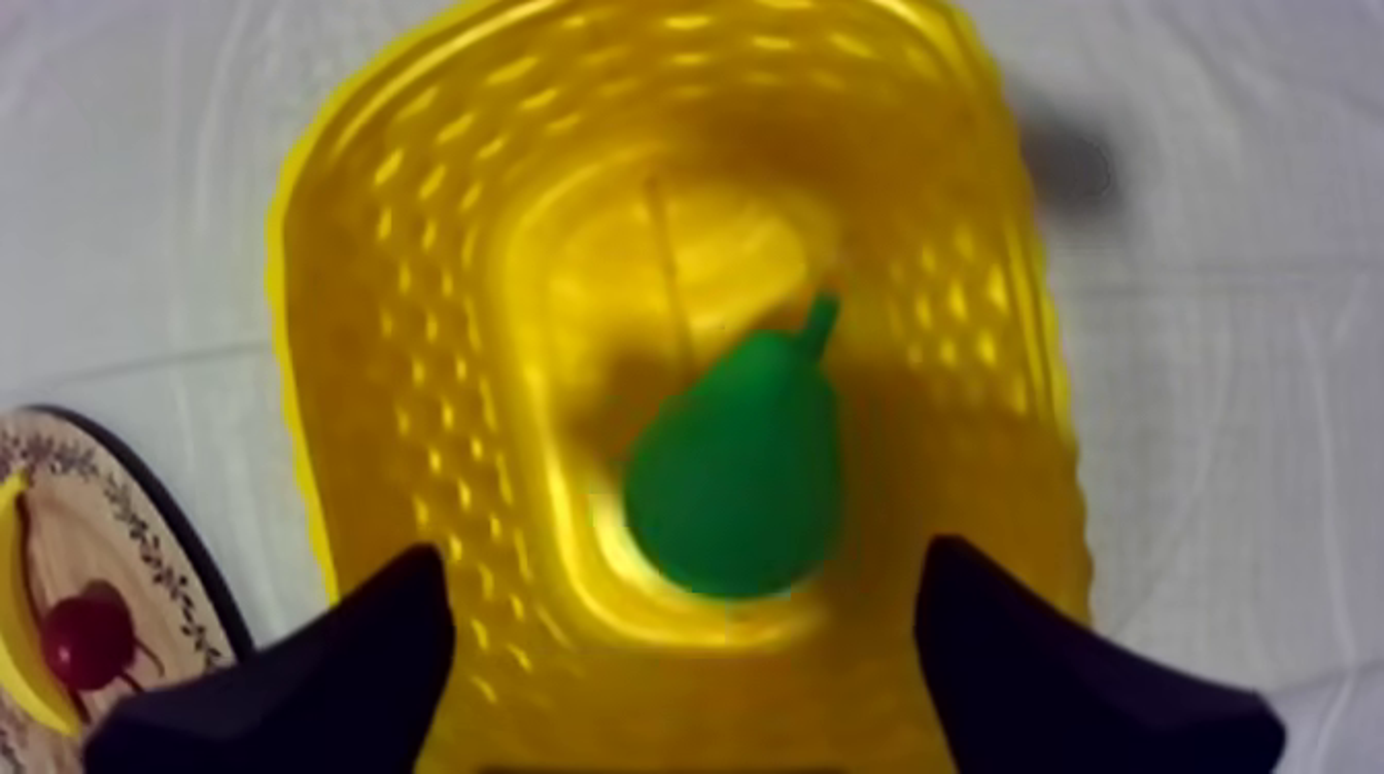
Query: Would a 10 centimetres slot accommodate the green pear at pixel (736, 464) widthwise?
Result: yes
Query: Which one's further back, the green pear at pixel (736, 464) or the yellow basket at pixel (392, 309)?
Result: the green pear
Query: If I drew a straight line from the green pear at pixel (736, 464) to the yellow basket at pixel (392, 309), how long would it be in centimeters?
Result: 12 centimetres
